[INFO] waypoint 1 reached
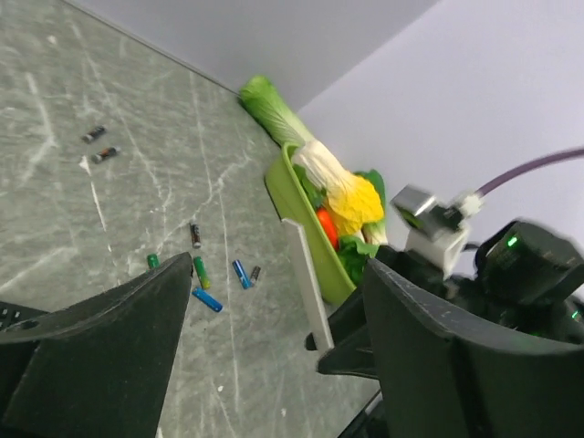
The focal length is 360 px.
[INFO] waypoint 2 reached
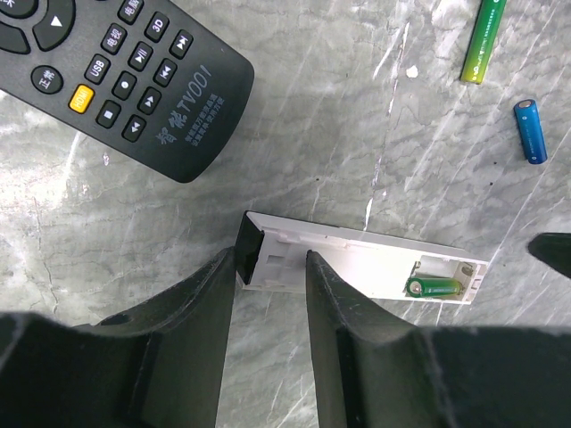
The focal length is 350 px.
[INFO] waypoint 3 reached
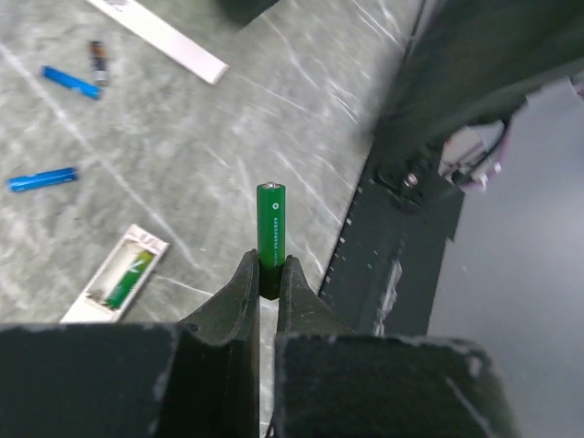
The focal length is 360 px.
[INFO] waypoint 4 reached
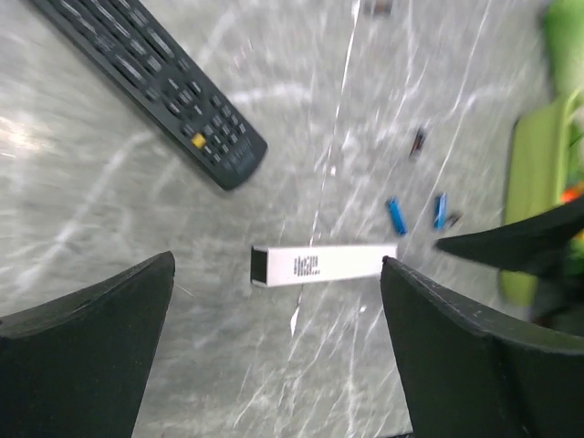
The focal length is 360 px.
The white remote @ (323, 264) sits twenty-nine centimetres from the camera.
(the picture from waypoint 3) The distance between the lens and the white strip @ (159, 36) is thirty-three centimetres.
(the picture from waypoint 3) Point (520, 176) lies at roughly forty-six centimetres from the camera.
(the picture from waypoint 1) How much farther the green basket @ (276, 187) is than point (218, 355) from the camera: twenty-eight centimetres.
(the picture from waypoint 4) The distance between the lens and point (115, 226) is twenty-two centimetres.
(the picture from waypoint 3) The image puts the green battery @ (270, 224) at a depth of twelve centimetres.
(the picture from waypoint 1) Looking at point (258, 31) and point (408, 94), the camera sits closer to point (258, 31).
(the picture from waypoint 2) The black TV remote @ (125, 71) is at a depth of ten centimetres.
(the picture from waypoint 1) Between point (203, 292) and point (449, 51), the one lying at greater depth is point (449, 51).
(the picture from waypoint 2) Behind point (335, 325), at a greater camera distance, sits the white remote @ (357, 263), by nine centimetres.
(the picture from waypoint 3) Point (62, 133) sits twenty-eight centimetres from the camera.
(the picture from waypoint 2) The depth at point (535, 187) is twenty-four centimetres.
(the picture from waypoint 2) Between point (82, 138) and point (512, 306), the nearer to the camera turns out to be point (82, 138).
